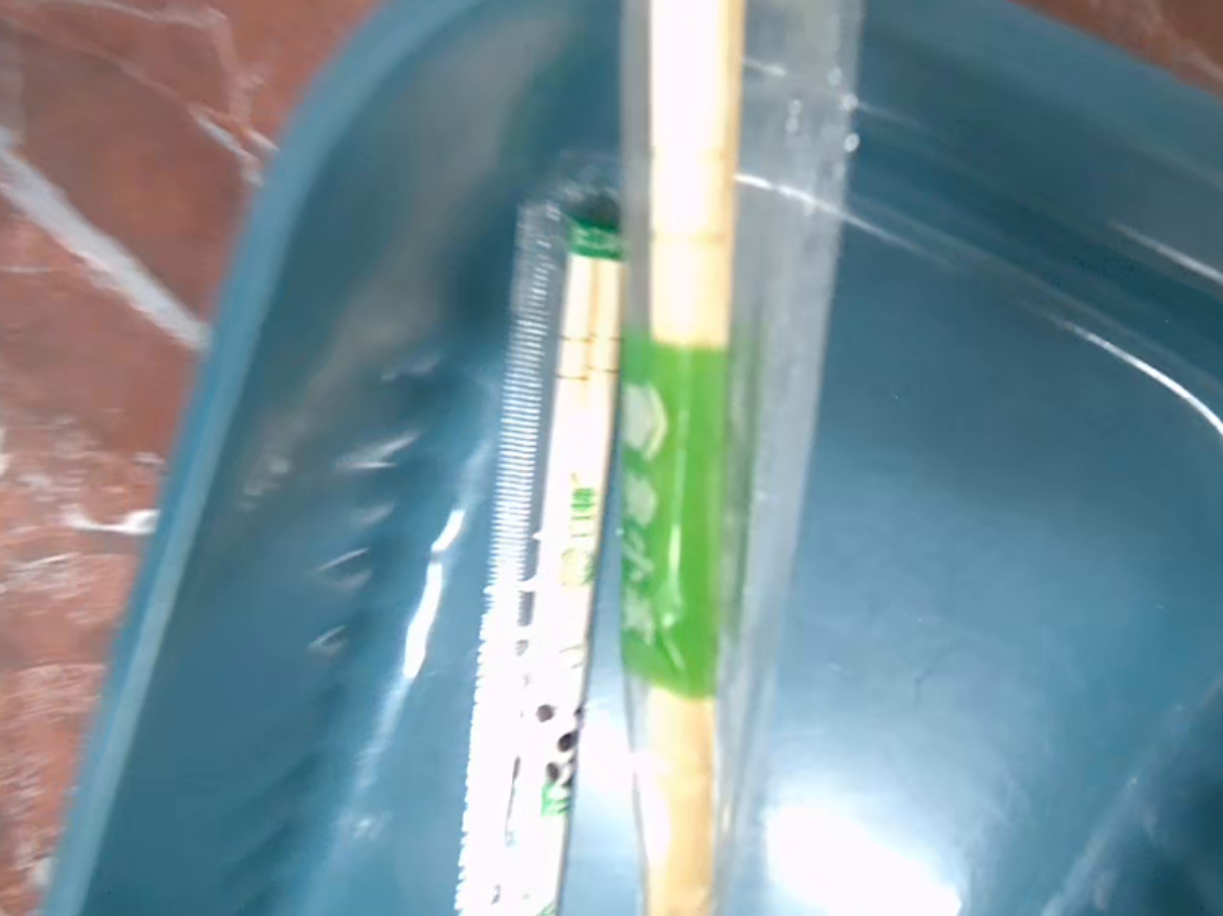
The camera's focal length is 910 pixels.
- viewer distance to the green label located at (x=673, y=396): 7 centimetres
